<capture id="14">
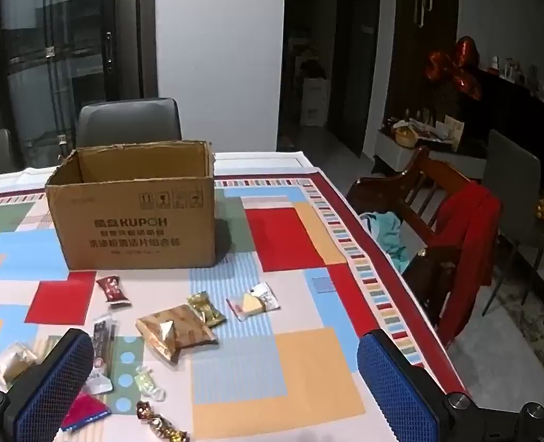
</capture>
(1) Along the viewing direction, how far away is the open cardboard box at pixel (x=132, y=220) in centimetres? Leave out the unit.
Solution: 39.7
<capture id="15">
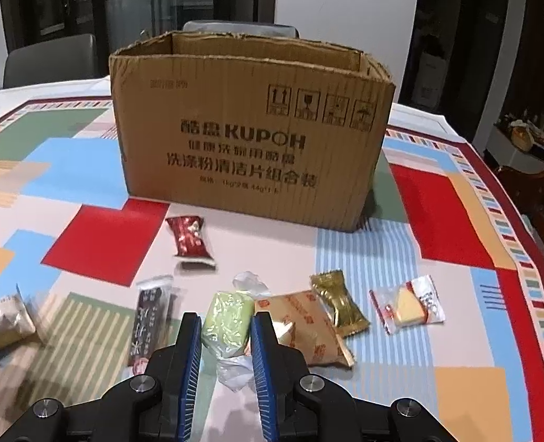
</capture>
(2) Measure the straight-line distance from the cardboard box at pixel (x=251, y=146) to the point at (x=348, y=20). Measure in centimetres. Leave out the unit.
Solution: 121.9
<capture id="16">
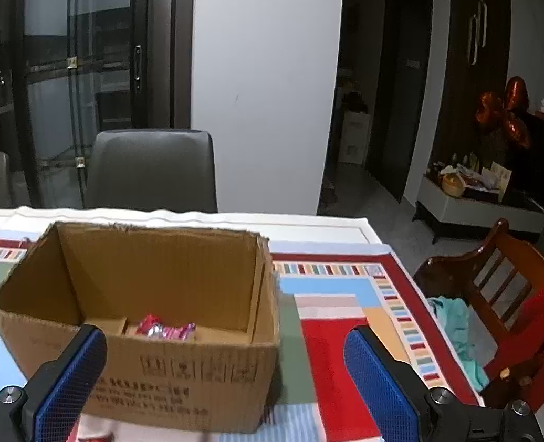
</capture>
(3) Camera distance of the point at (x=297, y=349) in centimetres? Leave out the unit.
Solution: 37.9
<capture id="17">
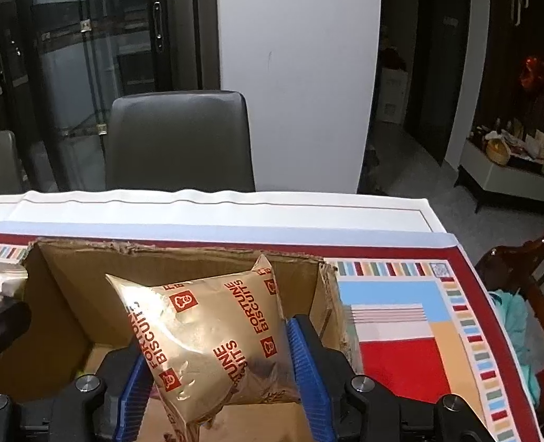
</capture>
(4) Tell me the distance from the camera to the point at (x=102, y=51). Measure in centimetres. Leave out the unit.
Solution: 110.9
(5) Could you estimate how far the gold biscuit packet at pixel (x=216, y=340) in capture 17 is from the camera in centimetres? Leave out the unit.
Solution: 8.8
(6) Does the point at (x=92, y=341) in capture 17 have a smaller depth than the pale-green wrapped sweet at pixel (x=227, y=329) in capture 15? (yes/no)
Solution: No
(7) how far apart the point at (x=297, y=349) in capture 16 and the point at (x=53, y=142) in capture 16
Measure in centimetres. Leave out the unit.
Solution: 157.3
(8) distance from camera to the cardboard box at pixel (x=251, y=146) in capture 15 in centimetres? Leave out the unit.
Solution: 25.7
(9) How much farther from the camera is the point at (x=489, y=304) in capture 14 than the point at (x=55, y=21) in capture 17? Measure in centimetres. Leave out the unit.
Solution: 43.4
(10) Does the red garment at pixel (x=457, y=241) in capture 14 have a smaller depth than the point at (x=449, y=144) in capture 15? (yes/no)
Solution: No
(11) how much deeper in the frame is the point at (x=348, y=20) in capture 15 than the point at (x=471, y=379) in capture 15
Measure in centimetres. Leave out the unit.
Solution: 93.8
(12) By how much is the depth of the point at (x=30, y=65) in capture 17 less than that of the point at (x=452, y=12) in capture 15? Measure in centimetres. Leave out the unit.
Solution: 140.6
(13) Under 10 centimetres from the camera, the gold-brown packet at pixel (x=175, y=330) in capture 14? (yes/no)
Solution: No
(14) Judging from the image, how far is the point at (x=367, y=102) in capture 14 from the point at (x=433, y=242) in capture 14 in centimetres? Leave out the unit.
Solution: 237.8
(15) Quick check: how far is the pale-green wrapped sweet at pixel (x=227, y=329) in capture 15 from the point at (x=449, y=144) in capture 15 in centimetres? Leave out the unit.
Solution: 58.3
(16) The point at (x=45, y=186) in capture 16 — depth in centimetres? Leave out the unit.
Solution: 143.8
